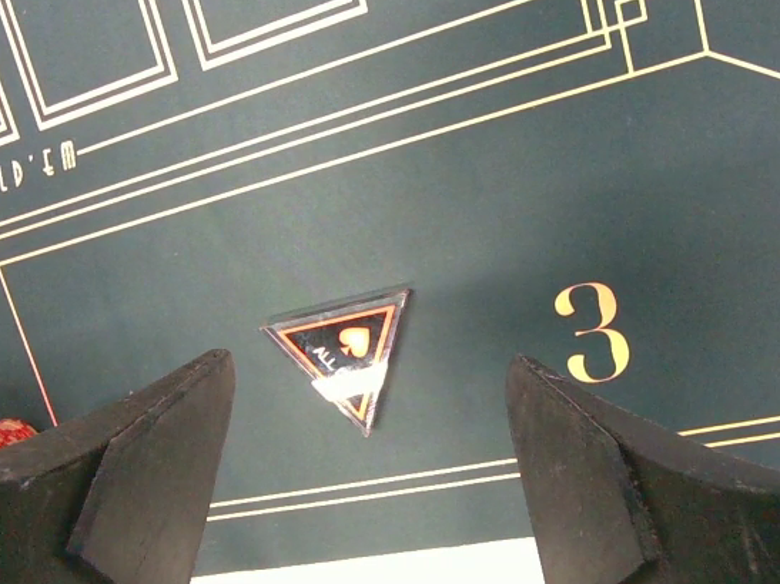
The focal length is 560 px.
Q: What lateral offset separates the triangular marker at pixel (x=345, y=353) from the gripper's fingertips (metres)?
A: 0.013m to the left to line up with the triangular marker at pixel (x=345, y=353).
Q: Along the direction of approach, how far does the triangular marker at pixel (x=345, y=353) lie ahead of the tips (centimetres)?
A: Around 6.3cm forward.
